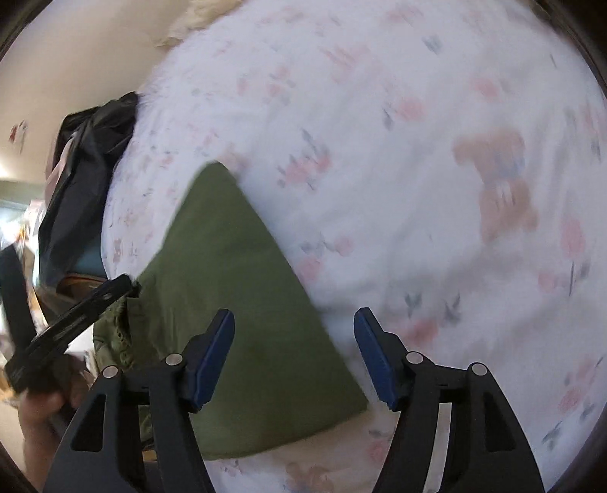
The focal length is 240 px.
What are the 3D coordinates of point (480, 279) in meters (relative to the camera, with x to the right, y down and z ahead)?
(0.090, 0.016, 0.094)

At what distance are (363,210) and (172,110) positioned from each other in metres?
0.49

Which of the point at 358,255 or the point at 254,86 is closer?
the point at 358,255

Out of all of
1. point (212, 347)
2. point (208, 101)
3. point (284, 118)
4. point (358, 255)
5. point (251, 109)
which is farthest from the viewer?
point (208, 101)

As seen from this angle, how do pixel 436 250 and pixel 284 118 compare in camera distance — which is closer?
pixel 436 250

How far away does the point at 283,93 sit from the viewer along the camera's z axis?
0.20 m

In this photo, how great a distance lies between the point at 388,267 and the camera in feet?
0.42

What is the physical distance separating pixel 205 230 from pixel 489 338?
0.709 feet

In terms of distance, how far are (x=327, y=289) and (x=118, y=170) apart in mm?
863

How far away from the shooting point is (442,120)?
0.11 metres

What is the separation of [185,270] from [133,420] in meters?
0.16

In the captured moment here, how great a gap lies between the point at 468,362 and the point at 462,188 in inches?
3.61

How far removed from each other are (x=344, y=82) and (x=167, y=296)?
263 mm

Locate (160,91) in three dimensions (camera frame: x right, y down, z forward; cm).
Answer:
(-47.0, -52.6, 55.6)

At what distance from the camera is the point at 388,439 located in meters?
0.10

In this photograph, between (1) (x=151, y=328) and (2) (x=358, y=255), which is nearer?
(2) (x=358, y=255)

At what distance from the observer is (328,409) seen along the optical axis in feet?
0.39

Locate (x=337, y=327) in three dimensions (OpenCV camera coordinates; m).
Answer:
(0.022, 0.051, 0.142)

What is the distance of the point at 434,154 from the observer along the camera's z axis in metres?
0.12

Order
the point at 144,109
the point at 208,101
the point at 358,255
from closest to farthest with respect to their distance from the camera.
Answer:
the point at 358,255
the point at 208,101
the point at 144,109

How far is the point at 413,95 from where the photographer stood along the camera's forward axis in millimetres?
123

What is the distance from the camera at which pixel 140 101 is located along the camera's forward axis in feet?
2.67

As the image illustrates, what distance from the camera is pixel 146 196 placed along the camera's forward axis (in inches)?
14.82
